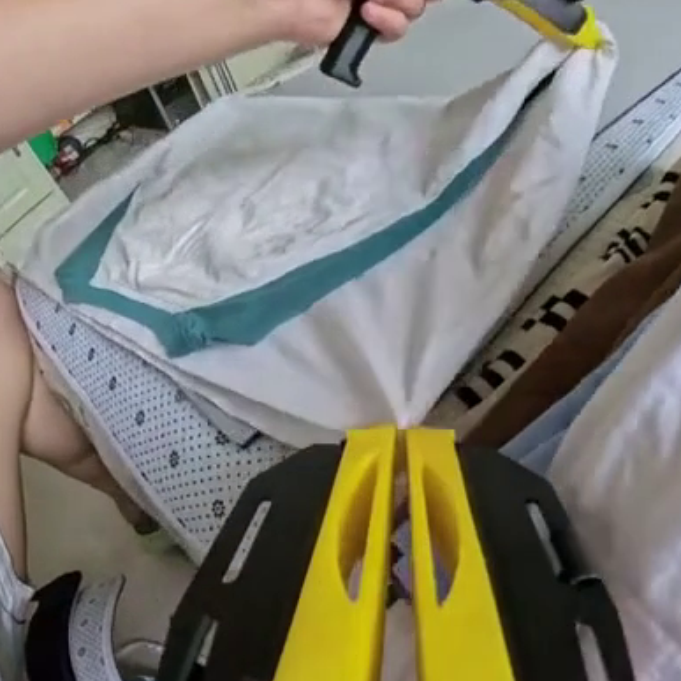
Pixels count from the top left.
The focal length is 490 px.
camera depth of point (102, 161) (centimeters): 248.9
the white blue short sleeve at (308, 240) to point (467, 62) straight line (centimeters): 37.7
point (166, 366) z-depth (centimeters): 37.6
point (467, 62) distance from lens (centimeters): 58.6
viewer distance to the white blue short sleeve at (308, 240) (centimeters): 41.0
